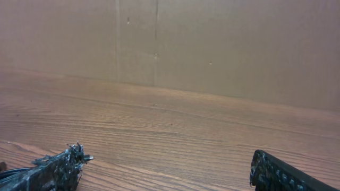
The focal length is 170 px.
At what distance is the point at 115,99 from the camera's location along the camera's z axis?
0.544 metres

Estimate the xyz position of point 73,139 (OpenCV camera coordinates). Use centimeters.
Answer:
(-20.4, 9.6, 36.8)

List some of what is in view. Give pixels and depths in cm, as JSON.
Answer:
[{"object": "plain brown wall", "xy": [223, 43], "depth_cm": 55.9}]

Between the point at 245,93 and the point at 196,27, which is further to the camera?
the point at 245,93

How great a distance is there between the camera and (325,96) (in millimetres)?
560

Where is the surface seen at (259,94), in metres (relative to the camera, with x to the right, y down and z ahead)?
(0.318, -0.002, 0.595)

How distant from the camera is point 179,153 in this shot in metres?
0.350

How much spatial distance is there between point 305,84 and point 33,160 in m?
0.750

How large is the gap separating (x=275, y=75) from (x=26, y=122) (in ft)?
2.370

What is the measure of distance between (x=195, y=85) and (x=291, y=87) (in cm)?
31.7

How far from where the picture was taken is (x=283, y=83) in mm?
568

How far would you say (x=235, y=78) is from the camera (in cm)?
59.2

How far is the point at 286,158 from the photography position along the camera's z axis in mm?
356

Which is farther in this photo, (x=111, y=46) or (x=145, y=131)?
(x=111, y=46)

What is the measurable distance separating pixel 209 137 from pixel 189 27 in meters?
0.357

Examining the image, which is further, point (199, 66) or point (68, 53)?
point (68, 53)

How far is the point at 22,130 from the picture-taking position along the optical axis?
1.250 ft

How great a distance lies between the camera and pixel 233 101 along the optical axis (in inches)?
22.89
